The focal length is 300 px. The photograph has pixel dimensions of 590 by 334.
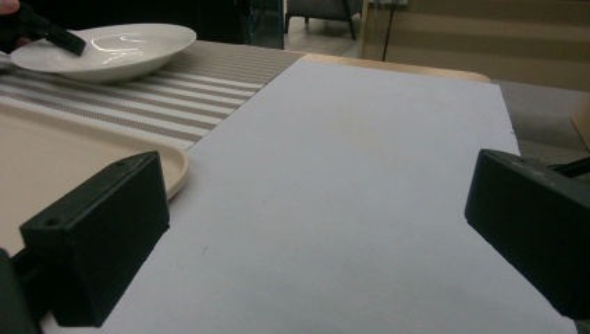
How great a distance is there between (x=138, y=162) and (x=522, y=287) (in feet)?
0.58

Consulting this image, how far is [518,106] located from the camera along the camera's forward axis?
1.90m

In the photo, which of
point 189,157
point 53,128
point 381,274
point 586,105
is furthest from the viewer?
point 586,105

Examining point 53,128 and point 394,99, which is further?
point 394,99

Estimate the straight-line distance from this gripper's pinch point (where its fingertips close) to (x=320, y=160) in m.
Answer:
0.13

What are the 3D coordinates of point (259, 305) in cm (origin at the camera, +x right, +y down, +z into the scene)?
(-1.7, 6.6, 14.3)

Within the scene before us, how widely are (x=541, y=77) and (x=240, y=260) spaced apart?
1.63m

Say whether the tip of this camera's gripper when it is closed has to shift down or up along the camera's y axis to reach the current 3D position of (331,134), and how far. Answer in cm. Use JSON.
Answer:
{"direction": "up", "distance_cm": 3.5}

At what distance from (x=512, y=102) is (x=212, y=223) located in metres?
2.34

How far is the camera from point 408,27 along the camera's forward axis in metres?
1.35

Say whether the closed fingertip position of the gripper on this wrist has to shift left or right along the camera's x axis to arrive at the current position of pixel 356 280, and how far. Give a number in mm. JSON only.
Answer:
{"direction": "right", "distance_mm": 23}

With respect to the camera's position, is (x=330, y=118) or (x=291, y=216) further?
(x=330, y=118)

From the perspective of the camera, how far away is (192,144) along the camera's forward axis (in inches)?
10.23

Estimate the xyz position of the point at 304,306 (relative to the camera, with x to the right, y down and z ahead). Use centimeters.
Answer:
(0.4, 6.6, 14.2)

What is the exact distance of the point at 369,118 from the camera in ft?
0.96

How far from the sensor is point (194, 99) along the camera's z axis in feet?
1.09

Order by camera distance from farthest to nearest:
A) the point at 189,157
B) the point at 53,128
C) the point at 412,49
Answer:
the point at 412,49 → the point at 53,128 → the point at 189,157

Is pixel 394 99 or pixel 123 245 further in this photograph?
pixel 394 99

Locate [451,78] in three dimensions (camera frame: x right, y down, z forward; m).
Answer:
(0.196, -0.110, 0.376)

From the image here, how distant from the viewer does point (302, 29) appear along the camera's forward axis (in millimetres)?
3548

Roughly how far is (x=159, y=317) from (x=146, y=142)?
0.471 feet

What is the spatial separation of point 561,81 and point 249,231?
64.68 inches

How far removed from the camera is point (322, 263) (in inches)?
6.35

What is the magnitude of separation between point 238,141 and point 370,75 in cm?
21.6

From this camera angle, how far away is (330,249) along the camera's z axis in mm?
168

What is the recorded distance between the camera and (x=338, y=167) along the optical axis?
23.1 cm

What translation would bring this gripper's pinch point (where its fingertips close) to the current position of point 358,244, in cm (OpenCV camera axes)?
(2.7, 3.7, 5.9)
